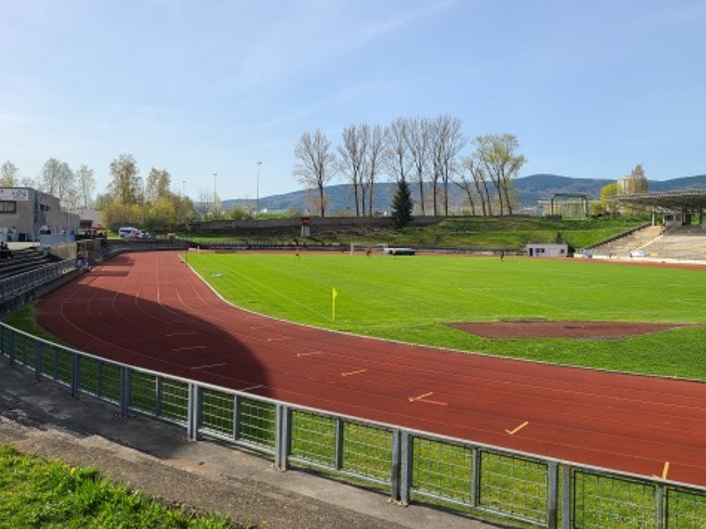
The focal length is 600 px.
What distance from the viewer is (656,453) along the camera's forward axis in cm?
1107

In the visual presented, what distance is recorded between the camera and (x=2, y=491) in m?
7.27

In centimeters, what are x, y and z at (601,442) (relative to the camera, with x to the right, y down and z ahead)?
(495, 355, 1168)

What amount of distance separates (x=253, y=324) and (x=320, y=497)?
705 inches

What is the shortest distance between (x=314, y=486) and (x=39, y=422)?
5.36m

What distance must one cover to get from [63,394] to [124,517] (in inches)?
254

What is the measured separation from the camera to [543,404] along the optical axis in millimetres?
14067

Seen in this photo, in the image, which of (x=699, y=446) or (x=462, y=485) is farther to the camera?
(x=699, y=446)

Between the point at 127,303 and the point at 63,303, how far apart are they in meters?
3.03

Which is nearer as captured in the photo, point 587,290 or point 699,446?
point 699,446

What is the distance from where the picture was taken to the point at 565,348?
2051 cm

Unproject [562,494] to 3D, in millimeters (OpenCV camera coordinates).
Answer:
(2239, 2454, 6278)

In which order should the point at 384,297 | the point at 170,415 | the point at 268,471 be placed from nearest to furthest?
the point at 268,471 → the point at 170,415 → the point at 384,297

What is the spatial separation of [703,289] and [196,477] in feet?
137

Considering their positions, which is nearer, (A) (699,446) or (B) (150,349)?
(A) (699,446)

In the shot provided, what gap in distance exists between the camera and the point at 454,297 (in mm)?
35171

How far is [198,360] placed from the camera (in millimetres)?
18468

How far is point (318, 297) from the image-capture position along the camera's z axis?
33903mm

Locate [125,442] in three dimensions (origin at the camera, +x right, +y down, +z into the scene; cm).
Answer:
(-346, 272, 939)

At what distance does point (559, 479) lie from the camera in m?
7.04

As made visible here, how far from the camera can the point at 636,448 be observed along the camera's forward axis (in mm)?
11377

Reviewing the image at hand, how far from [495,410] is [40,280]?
96.8ft

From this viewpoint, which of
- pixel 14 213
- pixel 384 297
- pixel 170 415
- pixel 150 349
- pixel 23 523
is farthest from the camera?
pixel 14 213
